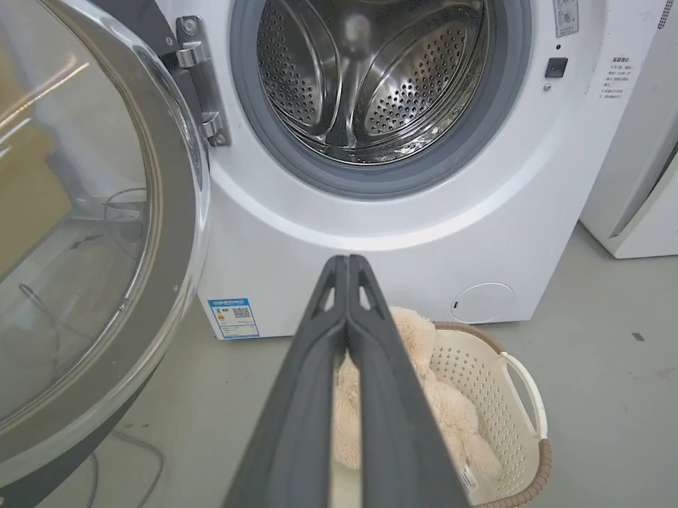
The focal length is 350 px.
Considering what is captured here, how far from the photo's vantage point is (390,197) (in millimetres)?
496

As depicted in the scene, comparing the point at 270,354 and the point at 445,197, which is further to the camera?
the point at 270,354

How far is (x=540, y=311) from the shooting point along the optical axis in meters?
0.71

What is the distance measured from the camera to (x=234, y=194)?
472 mm

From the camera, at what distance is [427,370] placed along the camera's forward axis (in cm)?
50.8

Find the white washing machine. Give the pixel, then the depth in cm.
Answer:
[400, 211], 50.7 cm

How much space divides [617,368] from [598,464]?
0.641ft

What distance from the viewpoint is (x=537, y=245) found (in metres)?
0.53

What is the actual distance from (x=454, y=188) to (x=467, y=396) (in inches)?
12.38

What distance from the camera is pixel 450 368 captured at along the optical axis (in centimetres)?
53.1

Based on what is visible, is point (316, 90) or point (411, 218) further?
point (316, 90)

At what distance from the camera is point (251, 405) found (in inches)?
23.70

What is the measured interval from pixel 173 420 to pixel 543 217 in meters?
0.68

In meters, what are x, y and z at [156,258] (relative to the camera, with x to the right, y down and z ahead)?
(-0.171, 0.004, 0.326)

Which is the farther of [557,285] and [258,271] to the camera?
[557,285]

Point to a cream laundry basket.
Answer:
[512,381]

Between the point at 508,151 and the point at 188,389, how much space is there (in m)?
0.66

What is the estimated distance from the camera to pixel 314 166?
46.6cm

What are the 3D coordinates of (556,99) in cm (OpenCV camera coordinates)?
(26.8, -19.2, 40.3)
